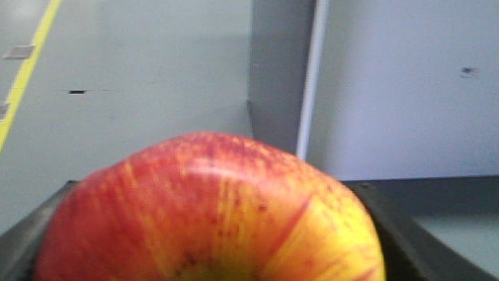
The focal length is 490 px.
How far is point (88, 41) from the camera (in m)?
2.407
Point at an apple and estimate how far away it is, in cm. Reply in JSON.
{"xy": [210, 237], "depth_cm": 8.2}
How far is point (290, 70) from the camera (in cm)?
115.9
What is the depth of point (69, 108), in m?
1.996
